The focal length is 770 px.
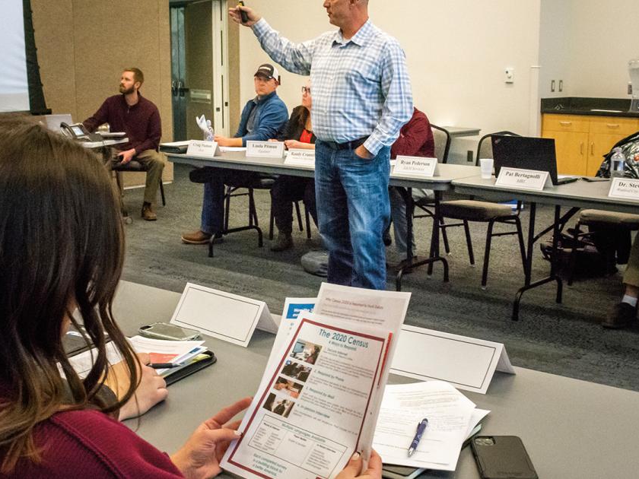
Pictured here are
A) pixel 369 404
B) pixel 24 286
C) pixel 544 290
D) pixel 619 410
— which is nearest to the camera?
pixel 24 286

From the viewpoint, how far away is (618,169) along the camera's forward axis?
142 inches

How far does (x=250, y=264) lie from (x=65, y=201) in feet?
13.0

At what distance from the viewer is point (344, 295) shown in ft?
3.56

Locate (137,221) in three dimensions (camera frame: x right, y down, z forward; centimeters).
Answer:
(-144, -14, 606)

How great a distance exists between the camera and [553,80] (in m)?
6.70

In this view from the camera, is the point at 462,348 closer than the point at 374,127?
Yes

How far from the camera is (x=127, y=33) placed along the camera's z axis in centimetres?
736

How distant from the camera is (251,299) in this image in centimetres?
158

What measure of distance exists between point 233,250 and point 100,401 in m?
4.12

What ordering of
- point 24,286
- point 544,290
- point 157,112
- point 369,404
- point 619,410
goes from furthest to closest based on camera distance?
point 157,112 → point 544,290 → point 619,410 → point 369,404 → point 24,286

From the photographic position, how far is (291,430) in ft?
3.49

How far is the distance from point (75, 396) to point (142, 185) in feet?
23.4

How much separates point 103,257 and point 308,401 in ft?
1.32

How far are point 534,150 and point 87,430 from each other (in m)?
3.10

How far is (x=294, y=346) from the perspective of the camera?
1.10 metres

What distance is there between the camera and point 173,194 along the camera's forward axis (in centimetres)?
733

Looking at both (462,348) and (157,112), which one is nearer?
(462,348)

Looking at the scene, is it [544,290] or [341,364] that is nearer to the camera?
[341,364]

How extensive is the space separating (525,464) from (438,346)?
35 centimetres

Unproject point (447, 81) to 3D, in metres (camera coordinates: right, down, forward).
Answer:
(1.16, -1.43, 6.99)

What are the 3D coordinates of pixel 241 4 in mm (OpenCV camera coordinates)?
(-345, -1037, 3394)

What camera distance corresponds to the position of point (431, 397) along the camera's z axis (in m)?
1.28
